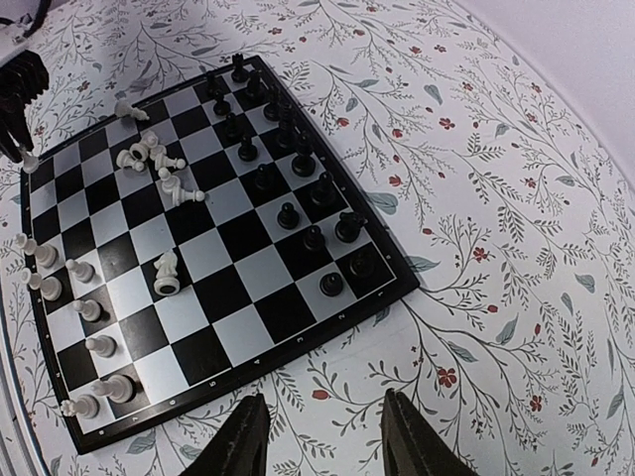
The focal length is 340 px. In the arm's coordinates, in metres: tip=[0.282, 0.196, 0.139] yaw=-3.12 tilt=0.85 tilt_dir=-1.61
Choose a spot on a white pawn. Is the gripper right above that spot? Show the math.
White pawn: pixel (45, 253)
Going straight down, the gripper lands at: (308, 390)
Gap right in the image ≈ -0.211 m
Gap up in the image ≈ 0.085 m
Image right, in the arm's axes = (cos(yaw), sin(yaw)) = (cos(-3.12), sin(-3.12)) = (-1.000, -0.022)
Image up, in the arm's axes = (-sin(yaw), cos(yaw)) = (0.022, -1.000)
Move = gap right × image right + gap up × image up = -0.211 × (-1.000, -0.022) + 0.085 × (0.022, -1.000) = (0.213, -0.080) m
New position = tip + move = (0.282, 0.196) + (0.213, -0.080) = (0.495, 0.116) m
Length of the move = √(0.213² + (-0.080)²) = 0.228 m
Lined up (within 0.02 m)? 0.228 ≥ 0.02, so no
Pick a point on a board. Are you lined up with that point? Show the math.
Board: pixel (250, 309)
Going straight down, the gripper lands at: (308, 390)
Gap right in the image ≈ -0.039 m
Gap up in the image ≈ 0.054 m
Image right, in the arm's axes = (cos(yaw), sin(yaw)) = (cos(-3.12), sin(-3.12)) = (-1.000, -0.022)
Image up, in the arm's axes = (-sin(yaw), cos(yaw)) = (0.022, -1.000)
Move = gap right × image right + gap up × image up = -0.039 × (-1.000, -0.022) + 0.054 × (0.022, -1.000) = (0.040, -0.053) m
New position = tip + move = (0.282, 0.196) + (0.040, -0.053) = (0.322, 0.143) m
Length of the move = √(0.040² + (-0.053)²) = 0.066 m
Lined up (within 0.02 m)? 0.066 ≥ 0.02, so no
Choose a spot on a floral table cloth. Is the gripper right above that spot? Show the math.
Floral table cloth: pixel (501, 197)
Going straight down, the gripper lands at: (308, 390)
Gap right in the image ≈ 0.182 m
Gap up in the image ≈ 0.156 m
Image right, in the arm's axes = (cos(yaw), sin(yaw)) = (cos(-3.12), sin(-3.12)) = (-1.000, -0.022)
Image up, in the arm's axes = (-sin(yaw), cos(yaw)) = (0.022, -1.000)
Move = gap right × image right + gap up × image up = 0.182 × (-1.000, -0.022) + 0.156 × (0.022, -1.000) = (-0.179, -0.160) m
New position = tip + move = (0.282, 0.196) + (-0.179, -0.160) = (0.103, 0.036) m
Length of the move = √((-0.179)² + (-0.160)²) = 0.240 m
Lined up (within 0.02 m)? 0.240 ≥ 0.02, so no
